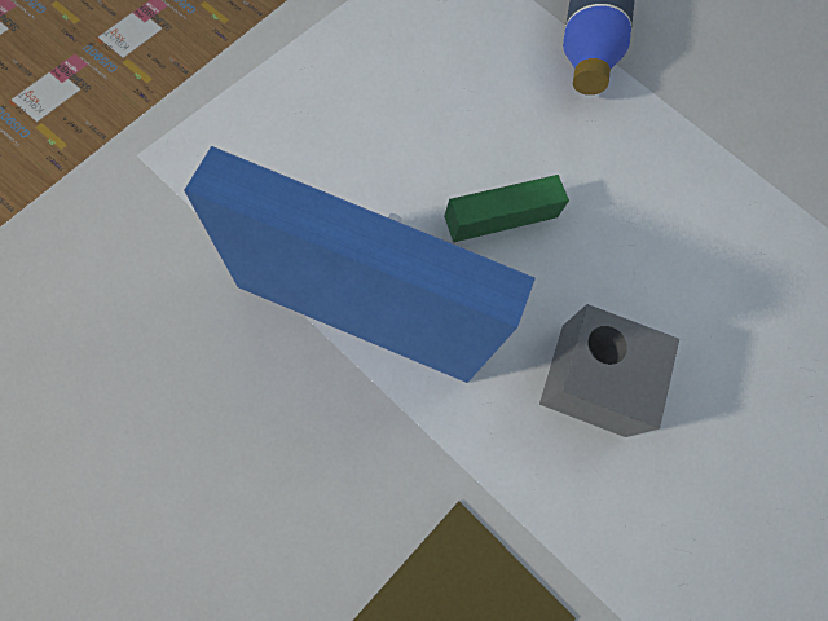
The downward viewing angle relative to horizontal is 71°.
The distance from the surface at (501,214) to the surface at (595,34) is 18.4 centimetres.
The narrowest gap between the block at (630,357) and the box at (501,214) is 8.9 centimetres.
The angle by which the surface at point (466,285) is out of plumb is 90°.
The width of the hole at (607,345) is 2.8 centimetres.
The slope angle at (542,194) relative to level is 0°.
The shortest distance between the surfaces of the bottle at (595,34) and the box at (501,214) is 9.8 centimetres.
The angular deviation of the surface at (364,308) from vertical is 0°.
